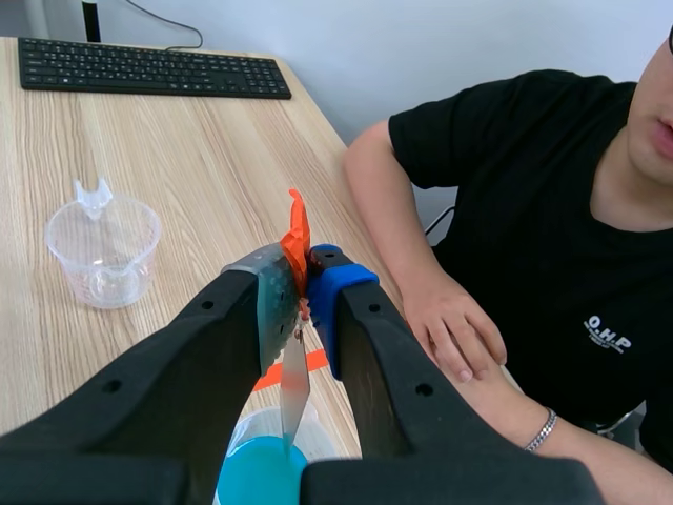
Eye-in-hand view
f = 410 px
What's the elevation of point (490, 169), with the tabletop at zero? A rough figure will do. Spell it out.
fourteen centimetres
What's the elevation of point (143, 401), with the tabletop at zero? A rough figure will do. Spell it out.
thirty-four centimetres
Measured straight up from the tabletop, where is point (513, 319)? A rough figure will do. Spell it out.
zero centimetres
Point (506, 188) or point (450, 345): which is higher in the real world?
point (506, 188)
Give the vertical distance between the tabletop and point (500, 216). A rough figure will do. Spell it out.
ten centimetres
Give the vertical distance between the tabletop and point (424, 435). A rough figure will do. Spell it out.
thirty-five centimetres
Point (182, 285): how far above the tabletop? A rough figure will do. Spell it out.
zero centimetres
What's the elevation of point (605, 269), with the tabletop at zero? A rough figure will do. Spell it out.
fourteen centimetres
